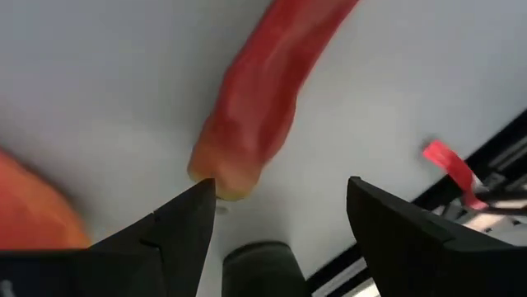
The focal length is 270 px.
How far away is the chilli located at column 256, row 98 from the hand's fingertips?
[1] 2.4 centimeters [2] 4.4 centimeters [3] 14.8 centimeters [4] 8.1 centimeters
[2]
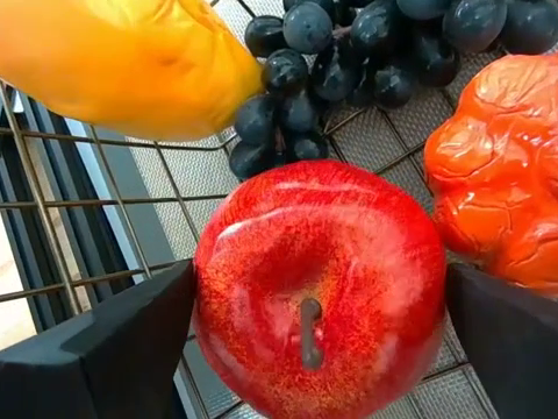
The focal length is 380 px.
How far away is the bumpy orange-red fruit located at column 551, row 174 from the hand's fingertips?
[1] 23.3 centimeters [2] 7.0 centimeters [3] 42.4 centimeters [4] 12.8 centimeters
[2]
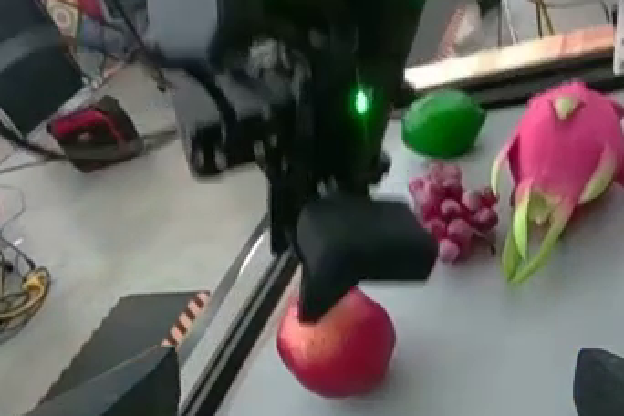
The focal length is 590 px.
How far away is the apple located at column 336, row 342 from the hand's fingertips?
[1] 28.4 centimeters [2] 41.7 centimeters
[1]
